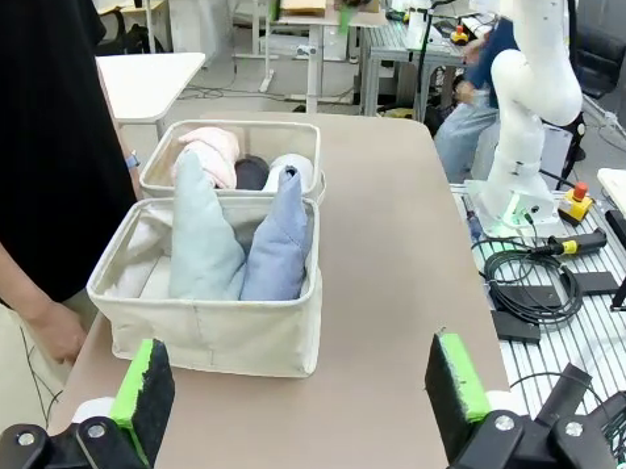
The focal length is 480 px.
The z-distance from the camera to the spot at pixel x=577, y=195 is 111 cm.
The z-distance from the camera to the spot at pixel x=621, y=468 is 54 cm.
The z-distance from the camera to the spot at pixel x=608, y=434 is 63 cm.
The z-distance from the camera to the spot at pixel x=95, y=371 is 58 cm.
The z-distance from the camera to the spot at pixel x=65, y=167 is 65 cm.
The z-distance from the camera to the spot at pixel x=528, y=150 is 100 cm.
